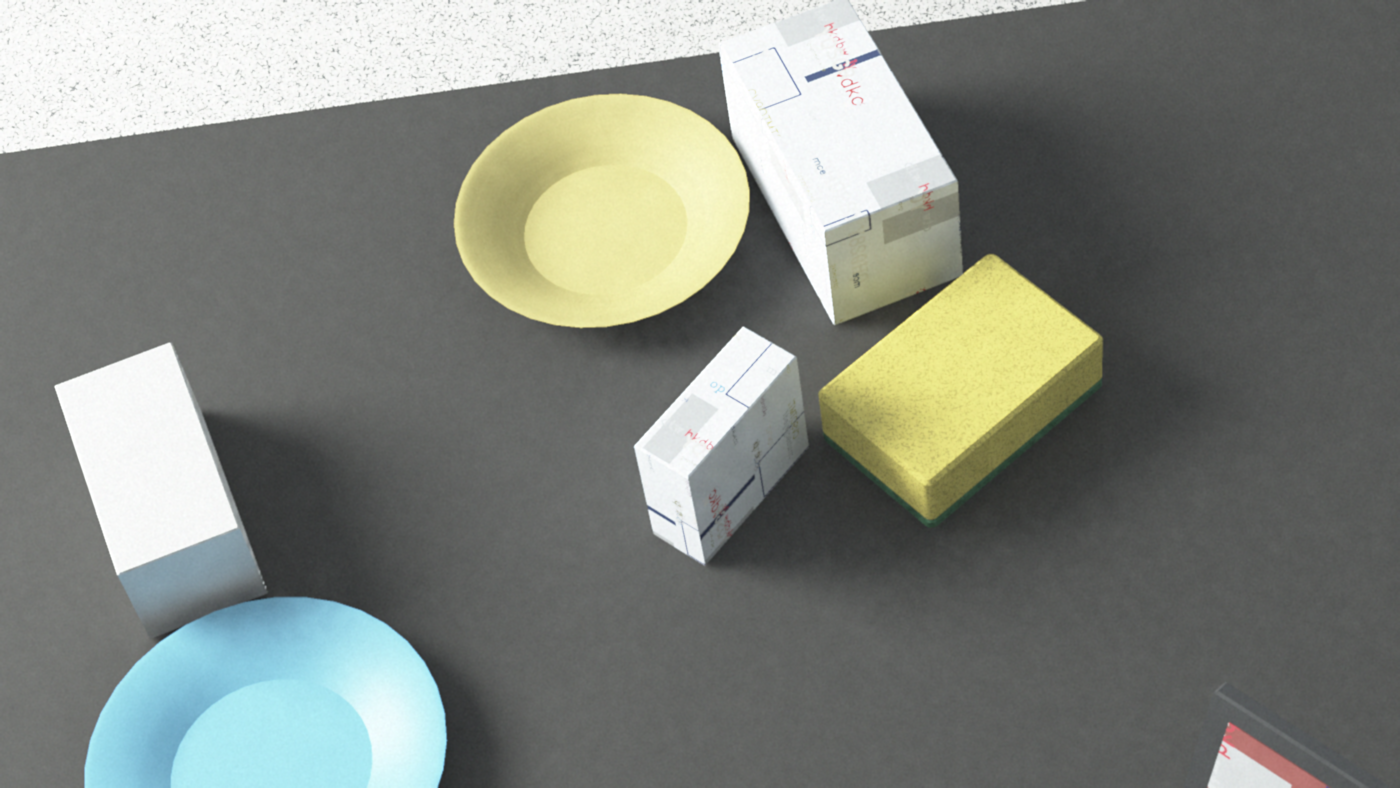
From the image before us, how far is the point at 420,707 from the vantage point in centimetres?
131.0

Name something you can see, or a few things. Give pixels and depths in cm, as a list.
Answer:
- plate (601, 210): 147.6 cm

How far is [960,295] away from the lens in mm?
1380

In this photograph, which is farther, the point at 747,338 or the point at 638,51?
the point at 638,51

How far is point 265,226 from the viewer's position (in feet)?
4.92

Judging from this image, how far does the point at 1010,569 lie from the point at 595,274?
26.4 cm

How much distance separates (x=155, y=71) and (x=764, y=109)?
1302 millimetres

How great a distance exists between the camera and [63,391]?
1379mm

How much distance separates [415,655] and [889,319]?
0.28m

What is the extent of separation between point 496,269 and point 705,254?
0.10m

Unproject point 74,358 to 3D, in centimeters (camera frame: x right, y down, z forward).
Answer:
(-30.9, -1.8, 146.3)

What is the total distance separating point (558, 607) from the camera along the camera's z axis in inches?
53.14

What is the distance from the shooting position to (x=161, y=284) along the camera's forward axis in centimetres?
148.4

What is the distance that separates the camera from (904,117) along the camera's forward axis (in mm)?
1399

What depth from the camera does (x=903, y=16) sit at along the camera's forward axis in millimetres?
2544

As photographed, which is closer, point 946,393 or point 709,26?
point 946,393

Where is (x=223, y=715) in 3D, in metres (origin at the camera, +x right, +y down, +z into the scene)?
(-0.214, 0.145, 1.331)
